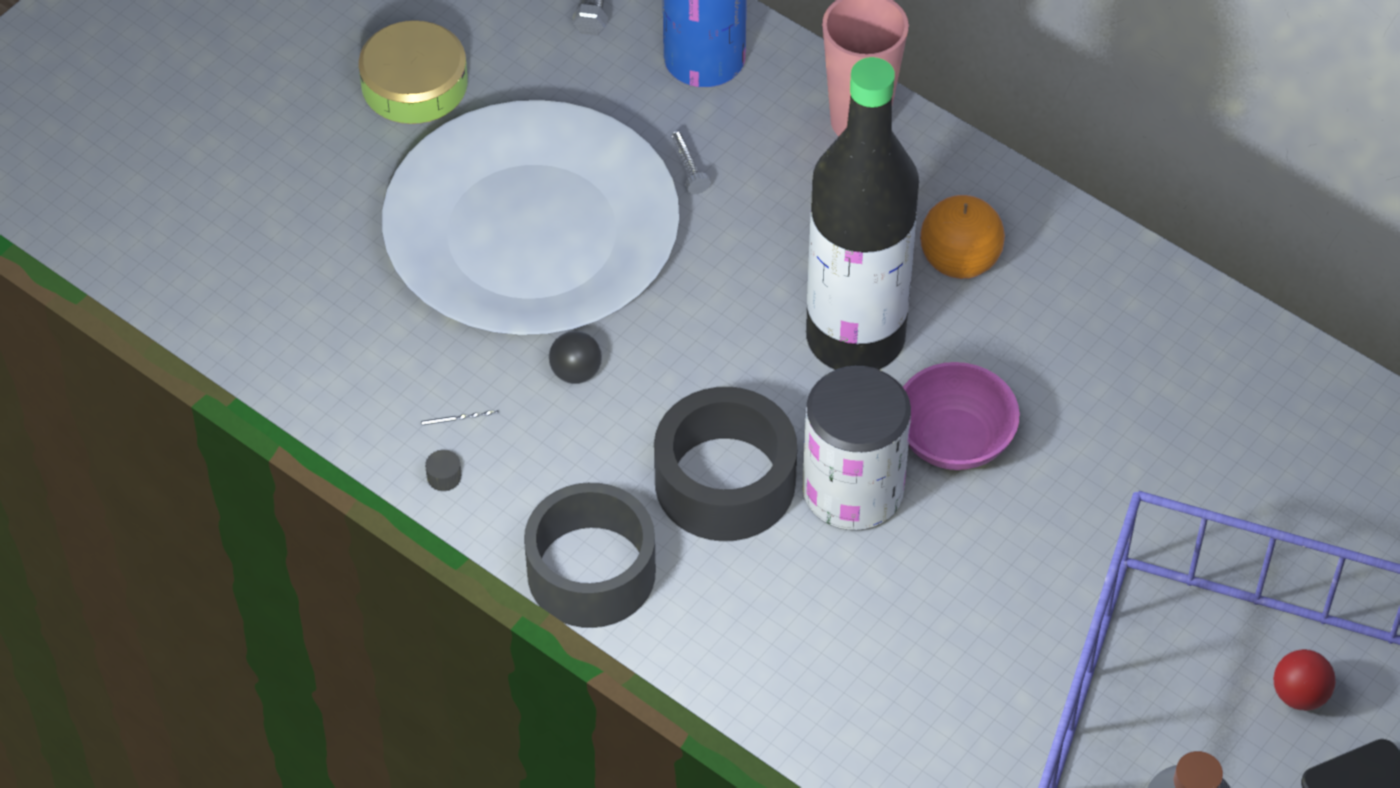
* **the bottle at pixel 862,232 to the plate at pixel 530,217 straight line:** 0.33m.
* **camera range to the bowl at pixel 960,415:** 2.39m.
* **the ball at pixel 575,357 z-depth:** 2.38m.
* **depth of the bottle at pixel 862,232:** 2.28m.
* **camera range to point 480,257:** 2.48m.
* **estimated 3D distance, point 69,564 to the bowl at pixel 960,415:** 0.68m.
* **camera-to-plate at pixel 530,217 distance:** 2.50m.
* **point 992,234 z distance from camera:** 2.43m.
